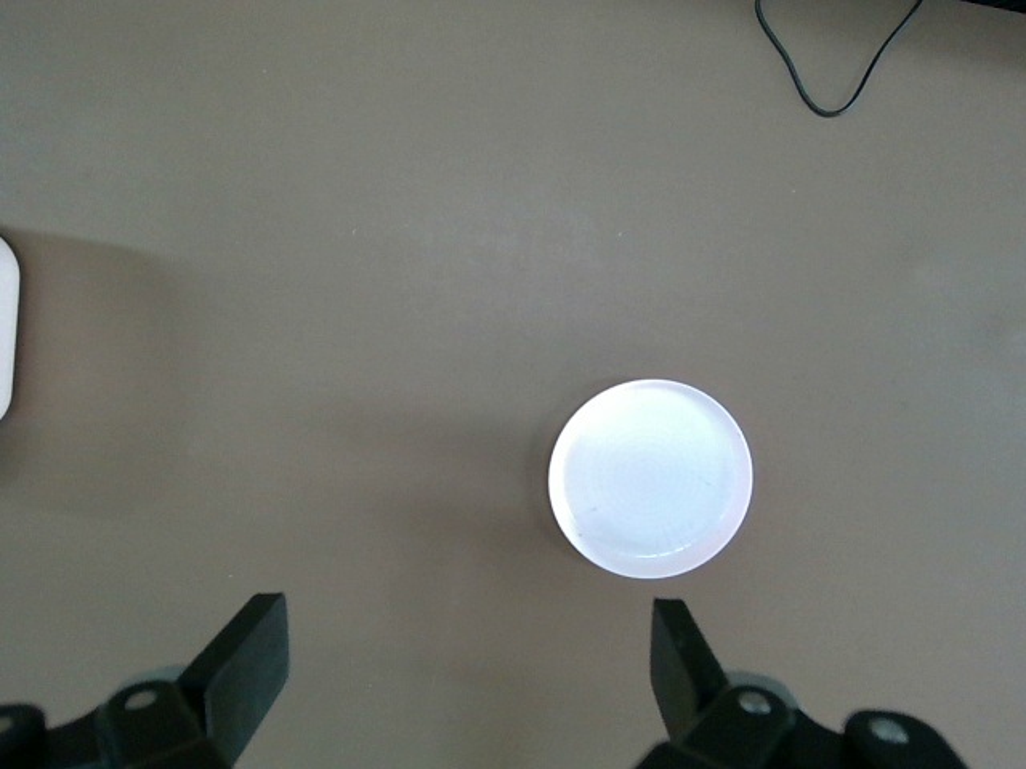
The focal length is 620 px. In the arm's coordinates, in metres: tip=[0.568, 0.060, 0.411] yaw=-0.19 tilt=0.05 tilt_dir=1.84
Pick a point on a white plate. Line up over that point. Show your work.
White plate: at (648, 476)
Spot straight below the gripper: (512, 420)
Gap right in the picture: about 0.126 m
Gap up in the picture: about -0.053 m
Picture right, in the arm's axes = (cos(yaw), sin(yaw)) = (cos(-0.19), sin(-0.19)) = (0.982, -0.189)
Picture up, in the arm's axes = (-sin(yaw), cos(yaw)) = (0.189, 0.982)
Move = gap right * picture right + gap up * picture up = 0.126 * (0.982, -0.189) + (-0.053) * (0.189, 0.982) = (0.114, -0.076) m
Goal = tip + move = (0.568, 0.060) + (0.114, -0.076) = (0.682, -0.016) m
Distance to move = sqrt(0.114^2 + (-0.076)^2) = 0.137 m
Already lined up (within 0.02 m)? 0.137 >= 0.02, so no
